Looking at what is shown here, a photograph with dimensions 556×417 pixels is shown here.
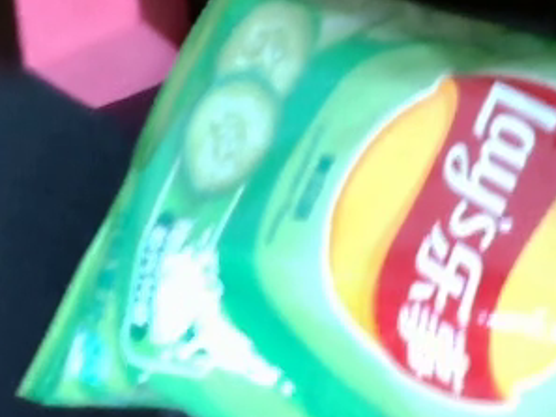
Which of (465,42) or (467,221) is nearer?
(467,221)

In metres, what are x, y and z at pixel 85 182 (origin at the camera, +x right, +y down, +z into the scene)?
(-0.059, -0.008, 0.348)

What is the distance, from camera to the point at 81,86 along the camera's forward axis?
13.41 inches

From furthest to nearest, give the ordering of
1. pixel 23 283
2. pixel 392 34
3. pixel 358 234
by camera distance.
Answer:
pixel 23 283 → pixel 392 34 → pixel 358 234

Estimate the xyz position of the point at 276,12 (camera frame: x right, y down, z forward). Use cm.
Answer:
(0.0, -4.8, 27.9)

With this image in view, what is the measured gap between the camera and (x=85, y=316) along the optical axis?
29.6 centimetres

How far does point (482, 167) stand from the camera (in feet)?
0.74

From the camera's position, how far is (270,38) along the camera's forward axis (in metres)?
0.28

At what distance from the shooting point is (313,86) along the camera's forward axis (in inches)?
10.21

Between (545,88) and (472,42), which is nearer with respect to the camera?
(545,88)

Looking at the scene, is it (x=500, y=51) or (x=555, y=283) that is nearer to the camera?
(x=555, y=283)

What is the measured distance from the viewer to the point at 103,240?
11.96 inches

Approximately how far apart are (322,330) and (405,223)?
0.03 m

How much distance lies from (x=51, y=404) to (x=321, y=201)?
0.13 meters

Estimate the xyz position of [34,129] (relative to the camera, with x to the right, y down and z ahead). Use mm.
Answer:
(-76, -25, 361)

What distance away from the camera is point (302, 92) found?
26.0 cm

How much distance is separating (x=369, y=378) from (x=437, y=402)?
0.02m

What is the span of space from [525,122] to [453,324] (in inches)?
1.68

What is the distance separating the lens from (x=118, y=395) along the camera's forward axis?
28.3 cm

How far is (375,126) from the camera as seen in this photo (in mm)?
243

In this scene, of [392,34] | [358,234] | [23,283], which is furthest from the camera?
[23,283]
